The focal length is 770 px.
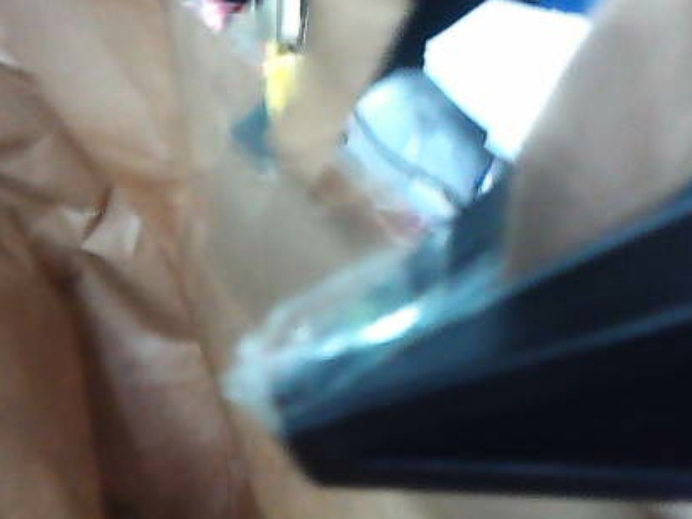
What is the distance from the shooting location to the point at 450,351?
63 mm

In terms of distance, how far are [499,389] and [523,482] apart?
0.44 inches

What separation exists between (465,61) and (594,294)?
61.3cm

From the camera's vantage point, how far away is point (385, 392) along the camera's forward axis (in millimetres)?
65

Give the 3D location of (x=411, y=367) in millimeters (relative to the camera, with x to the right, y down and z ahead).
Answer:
(6, 9, 65)

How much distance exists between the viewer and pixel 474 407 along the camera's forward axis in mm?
64

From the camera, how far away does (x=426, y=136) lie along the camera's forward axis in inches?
28.36

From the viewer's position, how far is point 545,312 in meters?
0.06

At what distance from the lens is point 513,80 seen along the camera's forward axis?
65.4 centimetres

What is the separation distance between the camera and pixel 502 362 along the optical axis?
0.06 metres

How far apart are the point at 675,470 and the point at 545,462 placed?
0.01m

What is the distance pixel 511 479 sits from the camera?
68 mm

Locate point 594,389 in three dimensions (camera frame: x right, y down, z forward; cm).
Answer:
(1.9, 1.0, 6.1)

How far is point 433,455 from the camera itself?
68 millimetres

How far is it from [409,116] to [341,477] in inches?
26.97

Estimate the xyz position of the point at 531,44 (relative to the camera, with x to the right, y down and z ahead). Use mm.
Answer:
(158, -182, 682)
